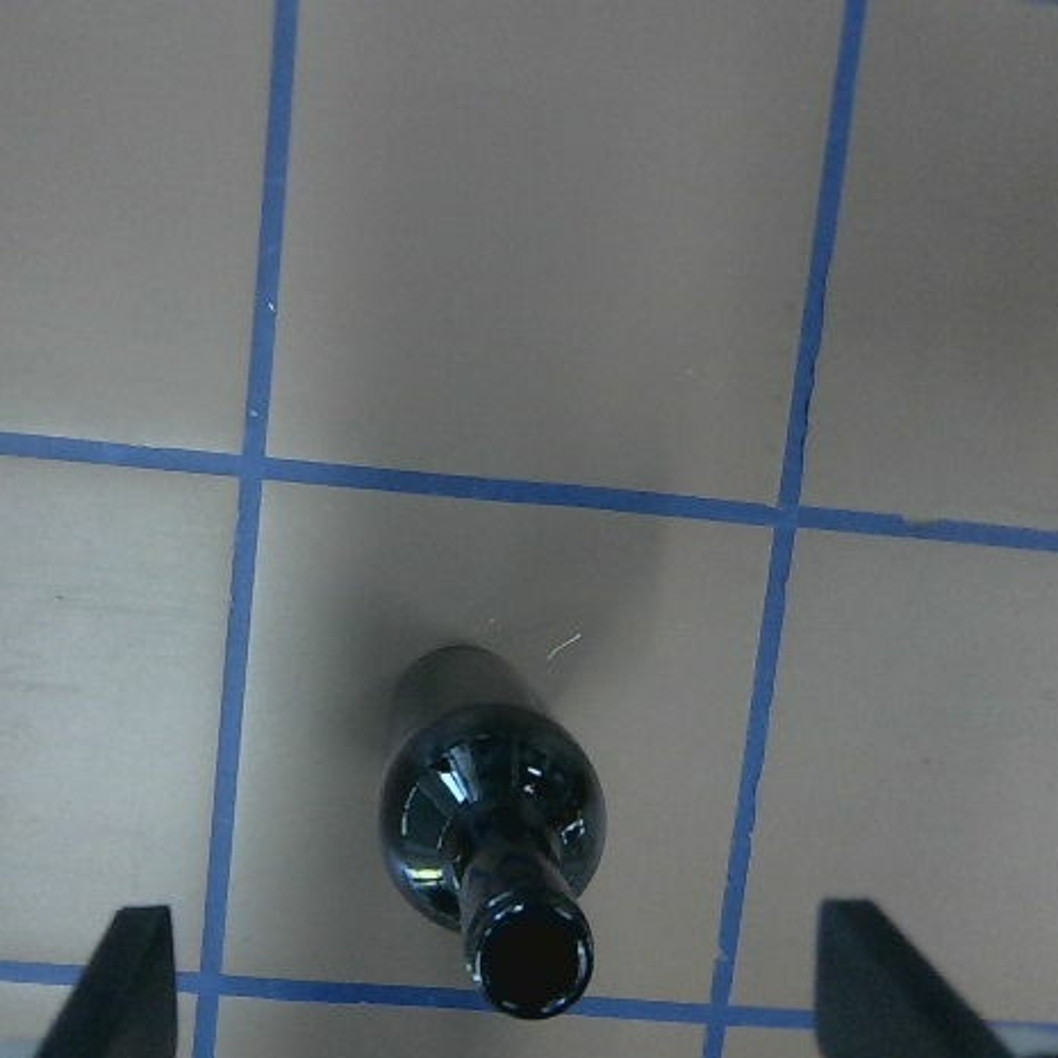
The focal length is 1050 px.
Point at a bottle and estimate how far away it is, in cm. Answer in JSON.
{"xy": [494, 820], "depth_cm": 30.9}
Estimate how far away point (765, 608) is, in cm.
48.0
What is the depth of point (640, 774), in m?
0.48
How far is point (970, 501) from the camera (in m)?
0.48
